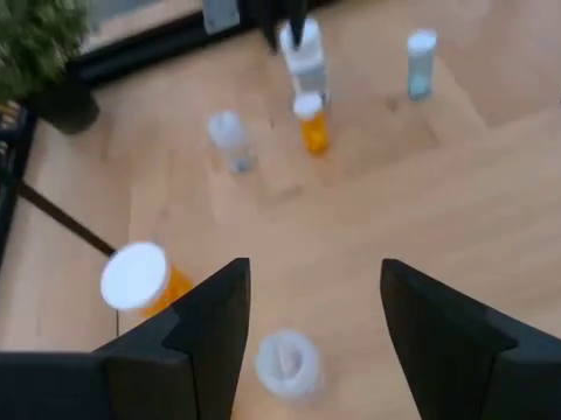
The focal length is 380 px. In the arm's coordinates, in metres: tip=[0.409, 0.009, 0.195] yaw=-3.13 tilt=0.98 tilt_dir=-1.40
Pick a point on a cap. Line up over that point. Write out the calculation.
Cap: pixel (134, 275)
Where the gripper would land: (357, 384)
Offset right in the image ~ -0.125 m
Offset up in the image ~ 0.056 m
Image right, in the arm's axes = (cos(yaw), sin(yaw)) = (cos(-3.13), sin(-3.13)) = (-1.000, -0.012)
Image up, in the arm's axes = (-sin(yaw), cos(yaw)) = (0.012, -1.000)
Move = offset right * image right + offset up * image up = -0.125 * (-1.000, -0.012) + 0.056 * (0.012, -1.000) = (0.126, -0.054) m
New position = tip + move = (0.409, 0.009) + (0.126, -0.054) = (0.535, -0.045) m
Length of the move = sqrt(0.126**2 + (-0.054)**2) = 0.137 m
Lined up to begin with (within 0.02 m)? 0.137 >= 0.02, so no
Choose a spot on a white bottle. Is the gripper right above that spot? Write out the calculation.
White bottle: pixel (304, 58)
Where the gripper would land: (357, 384)
Offset right in the image ~ -0.015 m
Offset up in the image ~ 0.290 m
Image right, in the arm's axes = (cos(yaw), sin(yaw)) = (cos(-3.13), sin(-3.13)) = (-1.000, -0.012)
Image up, in the arm's axes = (-sin(yaw), cos(yaw)) = (0.012, -1.000)
Move = offset right * image right + offset up * image up = -0.015 * (-1.000, -0.012) + 0.290 * (0.012, -1.000) = (0.018, -0.290) m
New position = tip + move = (0.409, 0.009) + (0.018, -0.290) = (0.427, -0.281) m
Length of the move = sqrt(0.018**2 + (-0.290)**2) = 0.291 m
Lined up (within 0.02 m)? 0.291 >= 0.02, so no
